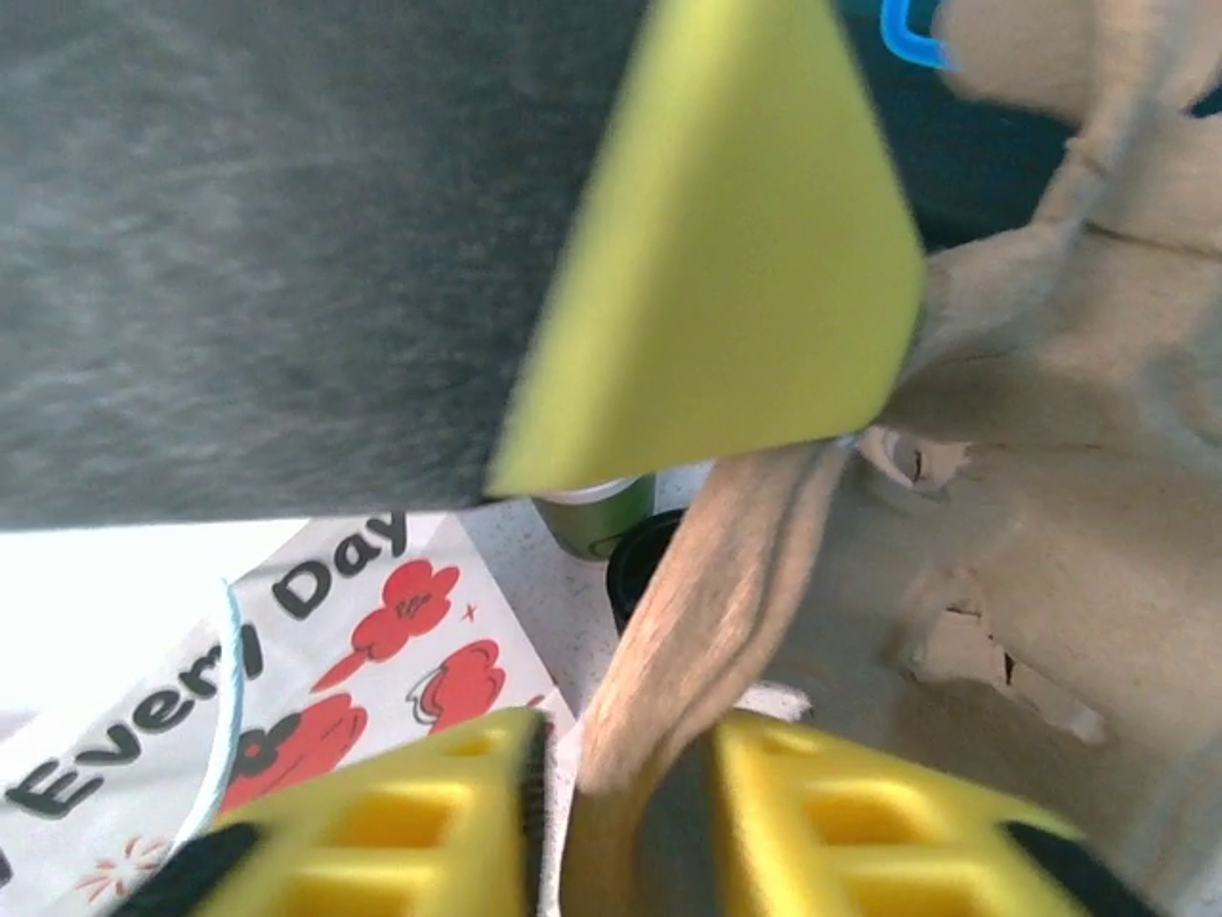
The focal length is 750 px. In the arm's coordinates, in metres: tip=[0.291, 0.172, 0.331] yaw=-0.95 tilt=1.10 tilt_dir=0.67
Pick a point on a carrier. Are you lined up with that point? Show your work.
Carrier: pixel (697, 593)
Going straight down, the gripper lands at: (624, 744)
Error right in the image ≈ 0.010 m
Error up in the image ≈ 0.004 m
Image right, in the arm's axes = (cos(yaw), sin(yaw)) = (cos(-0.95), sin(-0.95)) = (0.582, -0.813)
Image up, in the arm's axes = (-sin(yaw), cos(yaw)) = (0.813, 0.582)
Move = error right × image right + error up × image up = 0.010 × (0.582, -0.813) + 0.004 × (0.813, 0.582) = (0.009, -0.006) m
Goal = tip + move = (0.291, 0.172) + (0.009, -0.006) = (0.300, 0.166) m
Distance to move = √(0.009² + (-0.006)²) = 0.011 m
Lined up (within 0.02 m)? 0.011 < 0.02, so yes
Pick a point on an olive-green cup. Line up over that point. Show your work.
Olive-green cup: pixel (596, 514)
Going straight down, the gripper lands at: (624, 744)
Error right in the image ≈ -0.036 m
Error up in the image ≈ 0.193 m
Image right, in the arm's axes = (cos(yaw), sin(yaw)) = (cos(-0.95), sin(-0.95)) = (0.582, -0.813)
Image up, in the arm's axes = (-sin(yaw), cos(yaw)) = (0.813, 0.582)
Move = error right × image right + error up × image up = -0.036 × (0.582, -0.813) + 0.193 × (0.813, 0.582) = (0.136, 0.142) m
Goal = tip + move = (0.291, 0.172) + (0.136, 0.142) = (0.427, 0.314) m
Distance to move = √(0.136² + 0.142²) = 0.197 m
Lined up before the move (within 0.02 m)? 0.197 ≥ 0.02, so no
